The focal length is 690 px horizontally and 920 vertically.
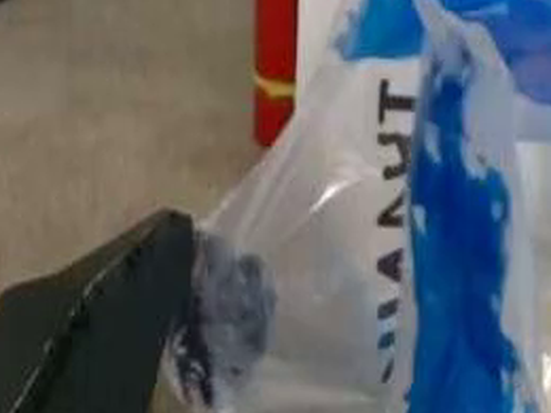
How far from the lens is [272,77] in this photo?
1.16 metres

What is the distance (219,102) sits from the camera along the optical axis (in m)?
1.30

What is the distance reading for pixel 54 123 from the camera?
47.74 inches

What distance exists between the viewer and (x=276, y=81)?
3.803ft

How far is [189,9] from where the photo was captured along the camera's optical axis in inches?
64.75

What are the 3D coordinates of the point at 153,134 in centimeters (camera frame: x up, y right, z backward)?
(9.0, -19.9, -121.1)

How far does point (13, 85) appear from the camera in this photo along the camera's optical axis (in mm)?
1306

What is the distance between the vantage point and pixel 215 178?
3.623ft

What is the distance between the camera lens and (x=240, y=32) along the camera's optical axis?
1569 mm

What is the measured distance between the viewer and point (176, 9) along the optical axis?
1.64 m
